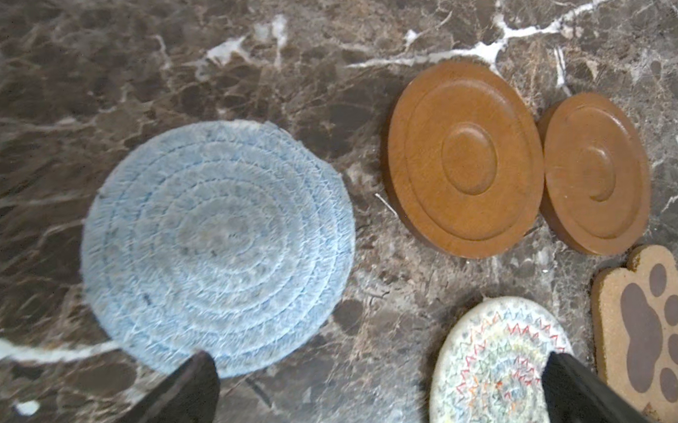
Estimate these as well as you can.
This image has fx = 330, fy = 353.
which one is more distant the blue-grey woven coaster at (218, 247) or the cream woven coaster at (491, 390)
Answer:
The cream woven coaster, it's more distant.
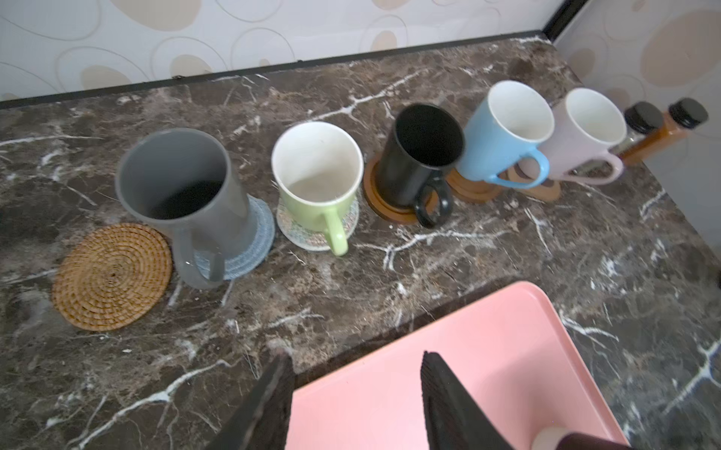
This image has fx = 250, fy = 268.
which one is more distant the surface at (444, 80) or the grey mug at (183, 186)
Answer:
The surface at (444, 80), it's more distant.
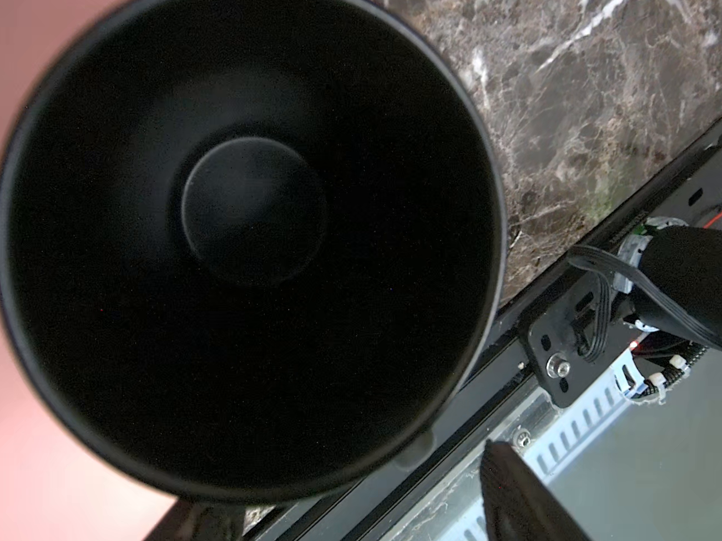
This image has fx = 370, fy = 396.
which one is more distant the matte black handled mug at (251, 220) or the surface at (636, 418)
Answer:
The surface at (636, 418), it's more distant.
